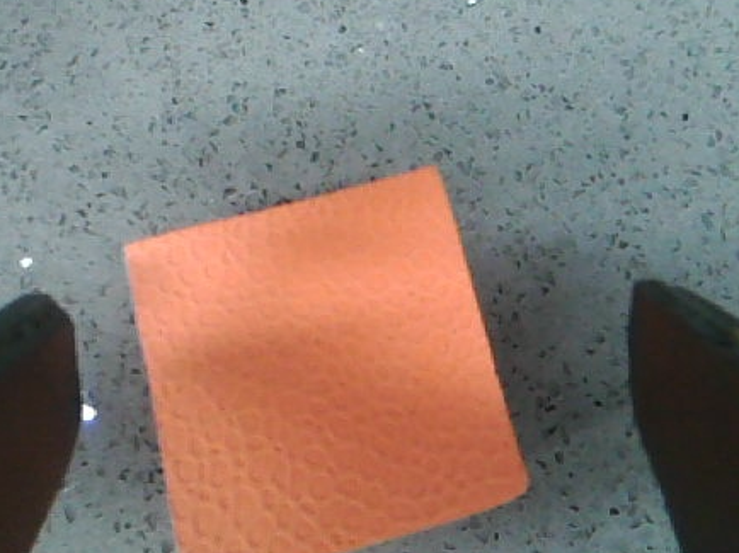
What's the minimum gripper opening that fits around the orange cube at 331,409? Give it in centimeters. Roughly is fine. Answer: 6 centimeters
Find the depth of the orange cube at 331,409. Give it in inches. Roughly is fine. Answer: 5 inches
